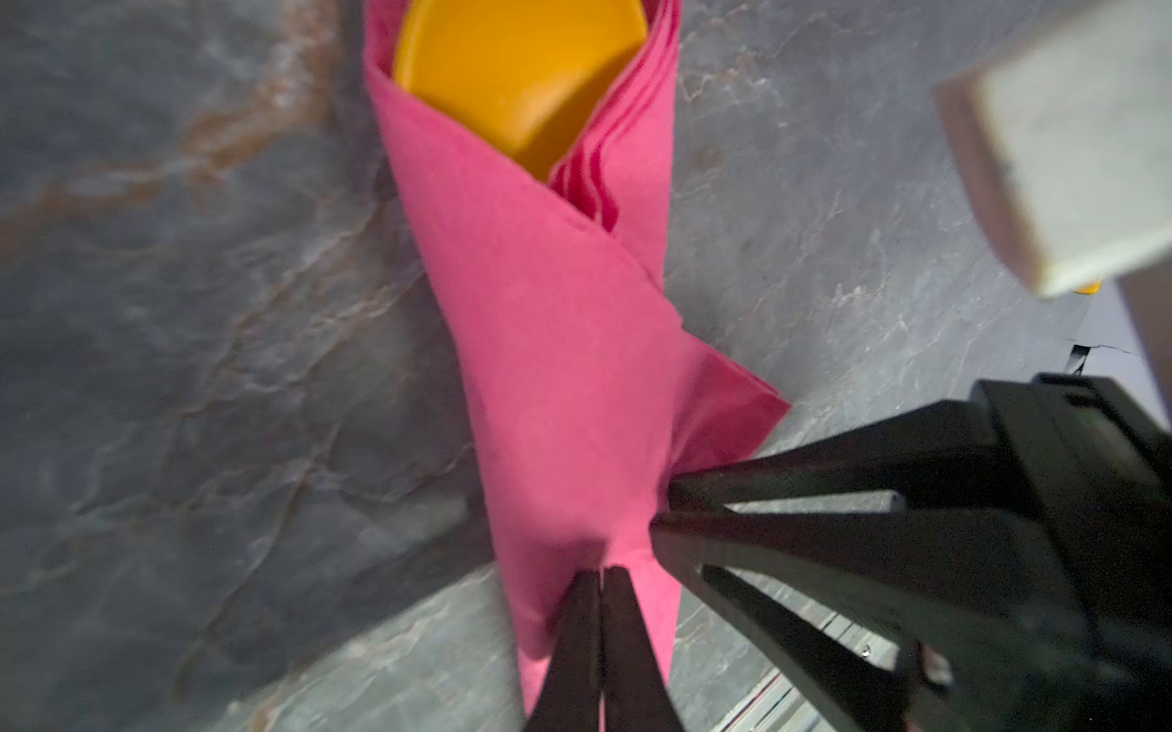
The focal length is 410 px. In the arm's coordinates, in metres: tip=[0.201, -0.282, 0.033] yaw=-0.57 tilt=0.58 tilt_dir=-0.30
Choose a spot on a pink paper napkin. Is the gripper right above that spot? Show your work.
Pink paper napkin: pixel (685, 407)
Going straight down, the gripper lands at: (547, 539)
Gap right in the image ≈ 0.041 m
Gap up in the image ≈ 0.029 m
Image right, in the arm's axes = (cos(yaw), sin(yaw)) = (cos(-0.57), sin(-0.57)) = (0.842, -0.540)
Image up, in the arm's axes = (-sin(yaw), cos(yaw)) = (0.540, 0.842)
Move = gap right * image right + gap up * image up = 0.041 * (0.842, -0.540) + 0.029 * (0.540, 0.842) = (0.050, 0.002) m
Target = tip + move = (0.201, -0.282) + (0.050, 0.002) = (0.251, -0.280) m
Distance to move = sqrt(0.050^2 + 0.002^2) = 0.050 m
Lined up (within 0.02 m)? 0.050 >= 0.02, so no
